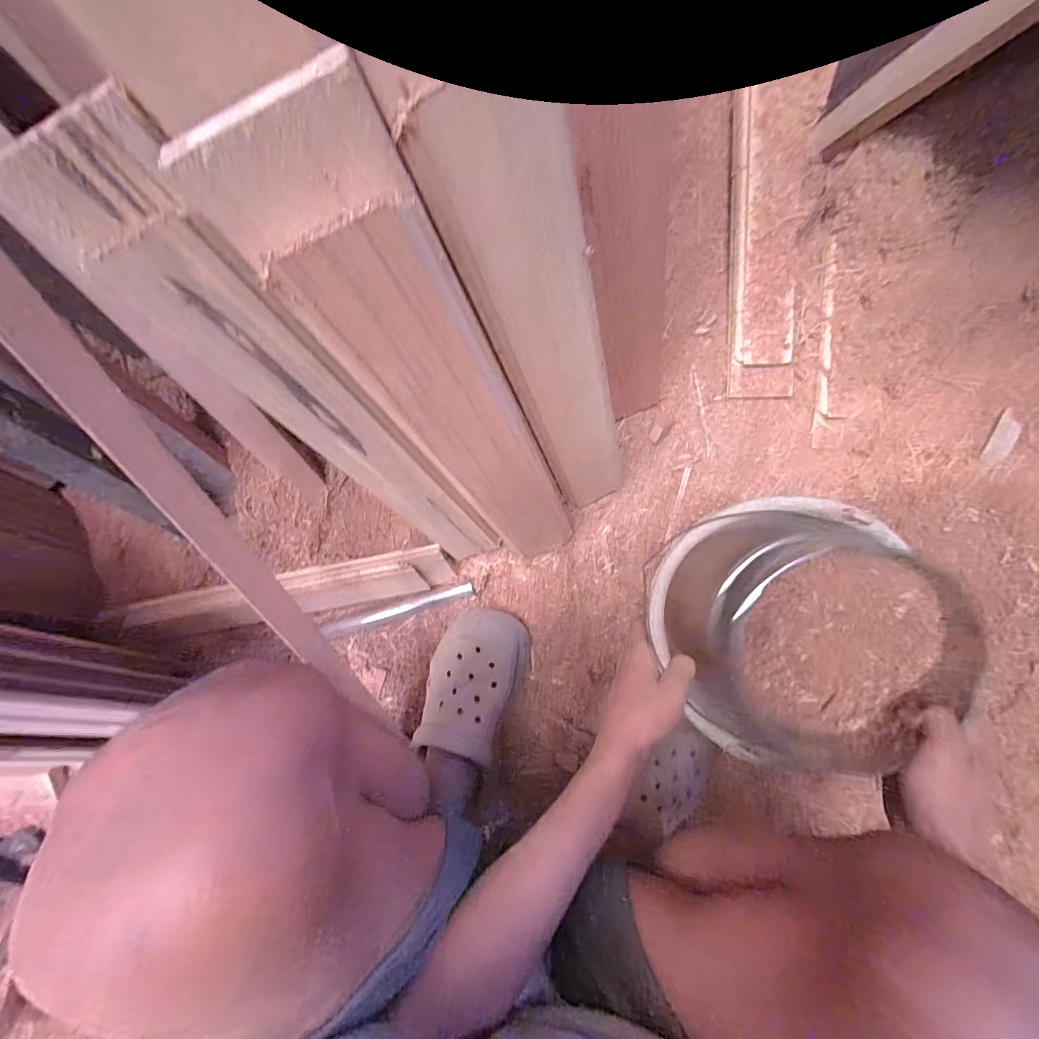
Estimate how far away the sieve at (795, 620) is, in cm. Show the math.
Opposite edges: (649, 639), (986, 639)
Physical size ≈ 28.2 cm
Apparent size = 986 - 649 = 337 px
Focal length ≈ 440 px
Depth = focal length · physical size / apparent size = 440 · 28.2 / 337 = 36.8 cm
